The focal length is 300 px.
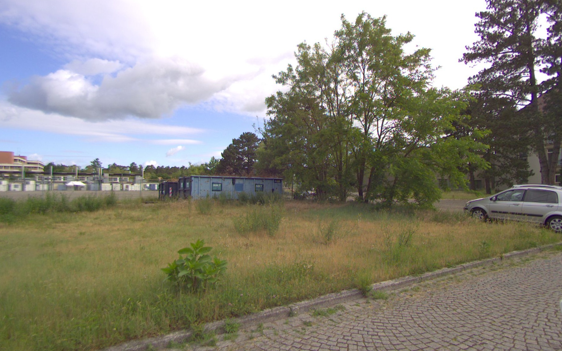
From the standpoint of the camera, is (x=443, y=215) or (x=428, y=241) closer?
(x=428, y=241)

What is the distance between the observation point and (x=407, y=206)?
13726 mm

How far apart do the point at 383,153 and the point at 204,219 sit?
8.24 m

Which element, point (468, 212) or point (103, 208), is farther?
point (103, 208)

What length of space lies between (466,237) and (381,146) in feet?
21.0

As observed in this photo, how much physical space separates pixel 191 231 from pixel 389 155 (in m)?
8.81

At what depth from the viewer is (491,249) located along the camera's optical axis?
686 centimetres

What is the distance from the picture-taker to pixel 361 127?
1463cm

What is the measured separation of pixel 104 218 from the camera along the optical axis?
11385 millimetres

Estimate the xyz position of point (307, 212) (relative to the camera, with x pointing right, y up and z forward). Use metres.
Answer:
(1.14, -1.53, 13.08)

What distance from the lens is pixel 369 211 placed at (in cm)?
1301

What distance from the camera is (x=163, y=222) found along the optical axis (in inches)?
434

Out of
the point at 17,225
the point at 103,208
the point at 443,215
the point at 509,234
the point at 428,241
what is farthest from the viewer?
the point at 103,208

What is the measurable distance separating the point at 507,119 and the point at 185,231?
3271 centimetres

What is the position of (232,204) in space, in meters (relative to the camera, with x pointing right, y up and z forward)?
(-2.69, -1.57, 16.93)

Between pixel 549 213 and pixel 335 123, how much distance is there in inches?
358

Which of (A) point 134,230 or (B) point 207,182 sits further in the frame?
(B) point 207,182

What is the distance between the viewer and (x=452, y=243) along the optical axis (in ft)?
24.4

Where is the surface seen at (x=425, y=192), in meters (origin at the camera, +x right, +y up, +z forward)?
(5.79, -0.64, 12.18)

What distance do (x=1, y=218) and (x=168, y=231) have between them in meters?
5.85

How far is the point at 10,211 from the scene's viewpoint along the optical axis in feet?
37.5

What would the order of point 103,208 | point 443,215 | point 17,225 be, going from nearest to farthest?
1. point 17,225
2. point 443,215
3. point 103,208

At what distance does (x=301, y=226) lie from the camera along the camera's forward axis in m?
9.83
